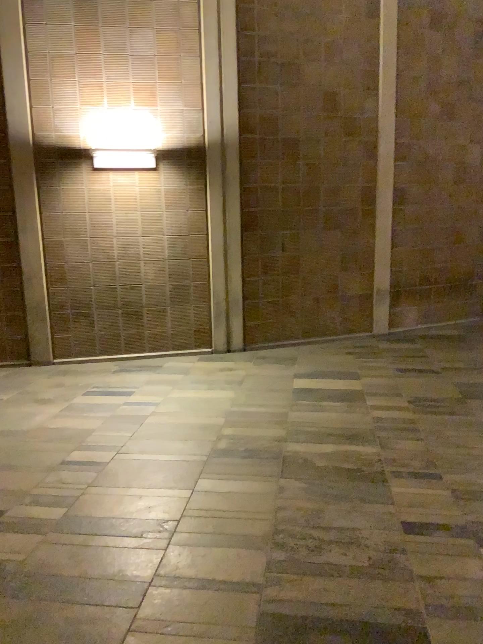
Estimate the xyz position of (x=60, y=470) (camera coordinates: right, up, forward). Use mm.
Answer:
(-1061, -917, 3148)

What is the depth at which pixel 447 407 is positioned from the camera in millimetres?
4016

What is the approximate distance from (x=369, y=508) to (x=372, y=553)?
1.20ft

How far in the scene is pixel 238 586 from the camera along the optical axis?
6.93 feet

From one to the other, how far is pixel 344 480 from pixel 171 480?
97 centimetres

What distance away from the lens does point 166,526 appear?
255cm

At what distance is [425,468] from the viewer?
3053mm

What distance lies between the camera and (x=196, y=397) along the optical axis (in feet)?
14.5

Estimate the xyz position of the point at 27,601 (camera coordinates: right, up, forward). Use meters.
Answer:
(-0.82, -1.10, 2.06)

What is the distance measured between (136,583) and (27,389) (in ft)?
9.58

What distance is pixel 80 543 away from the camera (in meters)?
2.42

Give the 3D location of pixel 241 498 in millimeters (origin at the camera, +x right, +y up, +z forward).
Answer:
(6, -957, 2791)

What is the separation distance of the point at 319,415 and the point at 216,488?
129cm

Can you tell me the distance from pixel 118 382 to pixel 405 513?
9.77 feet

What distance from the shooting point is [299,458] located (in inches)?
128

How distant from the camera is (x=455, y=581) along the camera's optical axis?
2115 mm

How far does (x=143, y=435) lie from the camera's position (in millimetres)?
3654
